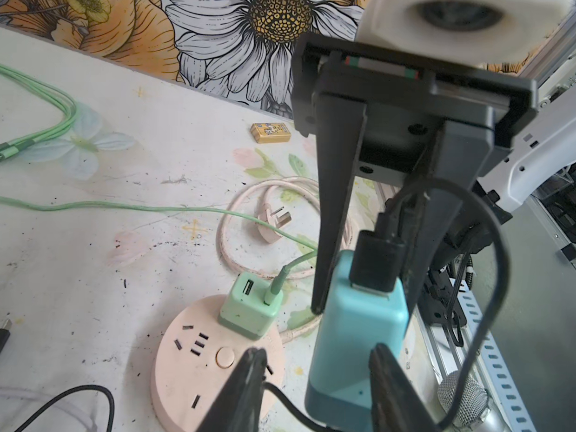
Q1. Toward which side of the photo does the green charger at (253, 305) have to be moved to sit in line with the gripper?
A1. right

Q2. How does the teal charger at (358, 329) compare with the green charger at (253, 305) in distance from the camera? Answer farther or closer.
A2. closer

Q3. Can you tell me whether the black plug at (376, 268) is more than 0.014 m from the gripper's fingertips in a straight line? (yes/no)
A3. yes

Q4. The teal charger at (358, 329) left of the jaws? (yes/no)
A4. no

